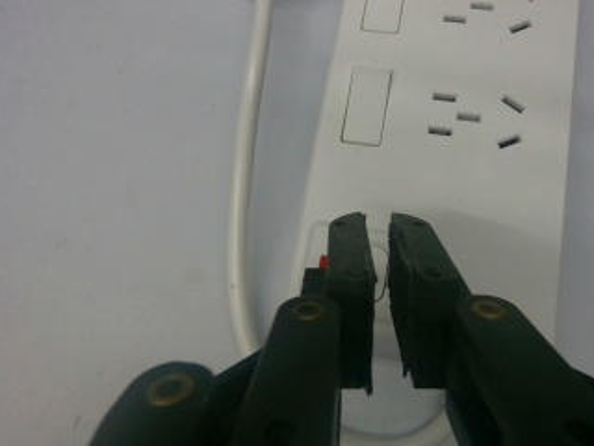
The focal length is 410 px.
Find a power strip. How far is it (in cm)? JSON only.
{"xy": [440, 145], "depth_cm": 13.6}
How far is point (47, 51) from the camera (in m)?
0.188
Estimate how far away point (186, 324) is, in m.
0.155
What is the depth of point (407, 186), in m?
0.134
